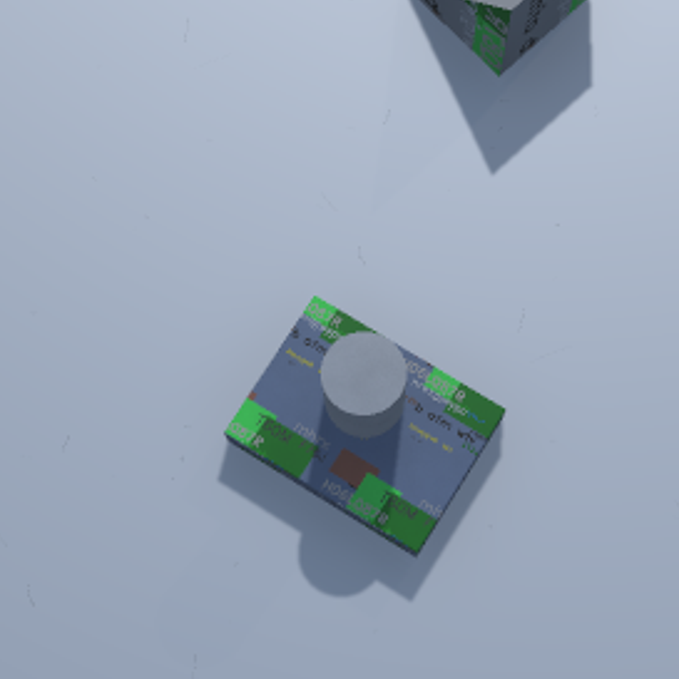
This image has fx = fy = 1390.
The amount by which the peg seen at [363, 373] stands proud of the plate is 4.7 cm.
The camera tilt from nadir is 16°.
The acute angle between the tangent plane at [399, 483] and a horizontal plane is 0°.
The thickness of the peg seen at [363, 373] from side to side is 3.8 cm.
